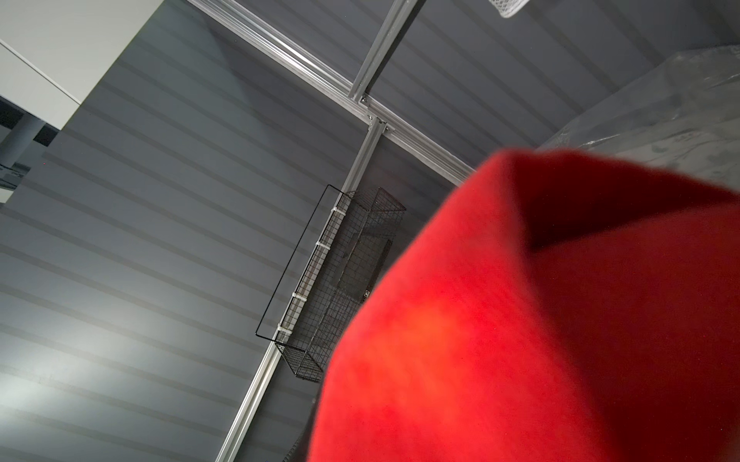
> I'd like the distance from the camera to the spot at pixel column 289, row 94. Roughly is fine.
I'd say 664 mm.
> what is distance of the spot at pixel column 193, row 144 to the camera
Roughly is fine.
I'd estimate 579 mm.
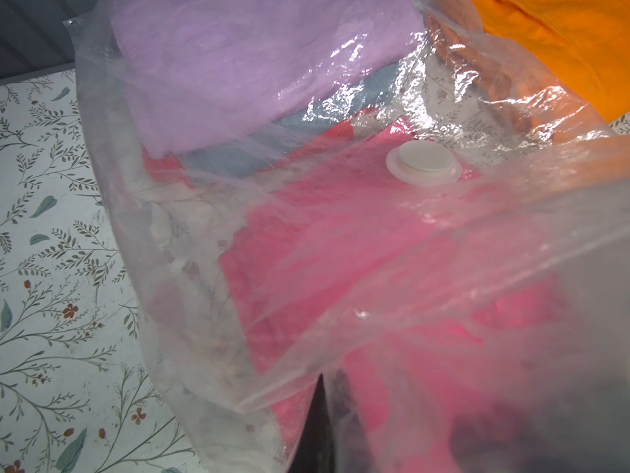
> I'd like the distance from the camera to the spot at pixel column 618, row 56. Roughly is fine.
I'd say 241 mm.
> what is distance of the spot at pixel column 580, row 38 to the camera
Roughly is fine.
I'd estimate 244 mm.
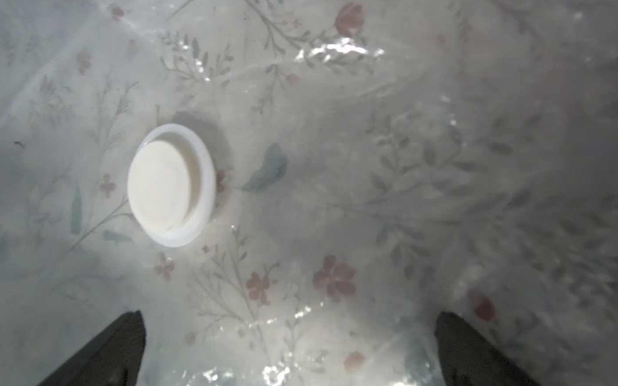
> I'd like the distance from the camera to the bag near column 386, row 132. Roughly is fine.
I'd say 110 mm.
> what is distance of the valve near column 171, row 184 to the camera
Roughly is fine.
I'd estimate 146 mm.
